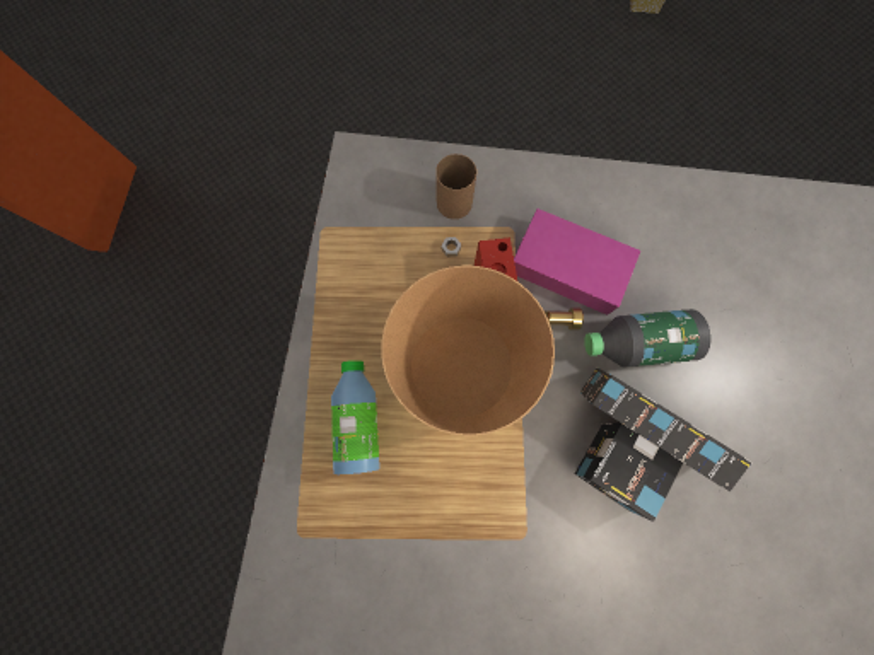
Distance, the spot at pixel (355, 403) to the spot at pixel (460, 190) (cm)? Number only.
31.2

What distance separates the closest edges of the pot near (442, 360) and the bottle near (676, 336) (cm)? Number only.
8.5

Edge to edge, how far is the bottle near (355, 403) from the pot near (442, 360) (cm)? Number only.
4.0

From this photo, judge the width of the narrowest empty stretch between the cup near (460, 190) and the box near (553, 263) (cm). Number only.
9.1

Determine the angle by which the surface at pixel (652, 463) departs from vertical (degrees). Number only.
90

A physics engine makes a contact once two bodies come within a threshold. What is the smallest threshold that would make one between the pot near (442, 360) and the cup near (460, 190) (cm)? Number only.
13.8

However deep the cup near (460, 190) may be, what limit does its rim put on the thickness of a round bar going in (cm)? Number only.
5.3

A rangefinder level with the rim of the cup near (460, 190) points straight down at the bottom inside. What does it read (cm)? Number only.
7.2

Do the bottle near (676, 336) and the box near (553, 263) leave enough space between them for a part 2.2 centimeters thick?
no

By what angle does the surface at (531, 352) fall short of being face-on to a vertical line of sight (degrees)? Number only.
82

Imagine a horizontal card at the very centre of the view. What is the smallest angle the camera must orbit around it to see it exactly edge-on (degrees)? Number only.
76

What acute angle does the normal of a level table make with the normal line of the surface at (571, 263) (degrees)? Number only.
0

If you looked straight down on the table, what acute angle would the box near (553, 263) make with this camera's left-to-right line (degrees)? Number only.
25

